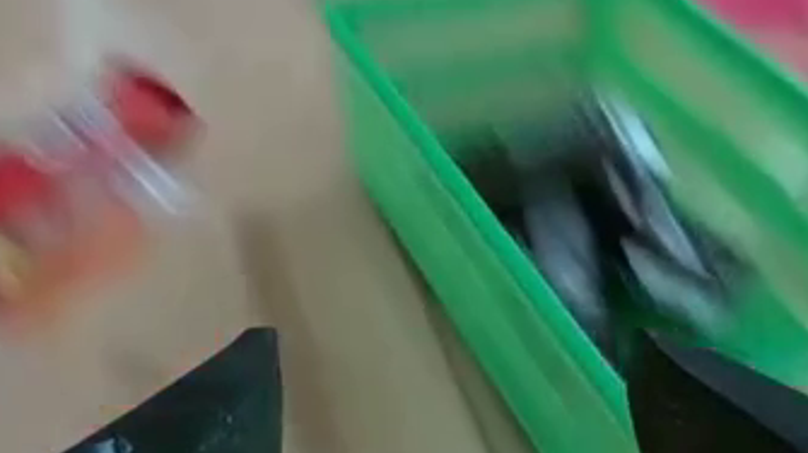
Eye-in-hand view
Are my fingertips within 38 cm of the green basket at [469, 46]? Yes
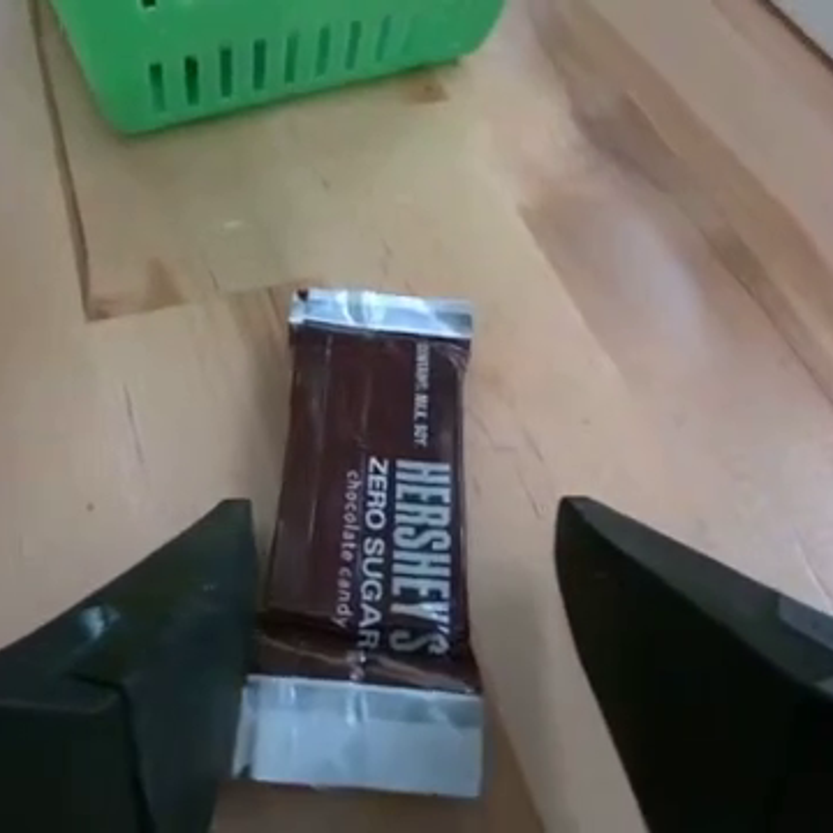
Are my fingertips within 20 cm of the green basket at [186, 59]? Yes
